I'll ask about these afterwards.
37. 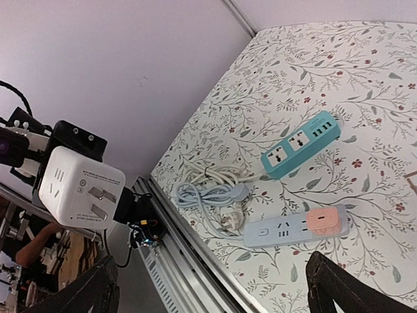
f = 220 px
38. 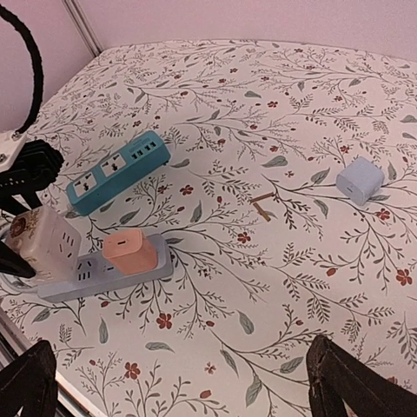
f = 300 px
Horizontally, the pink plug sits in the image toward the left.
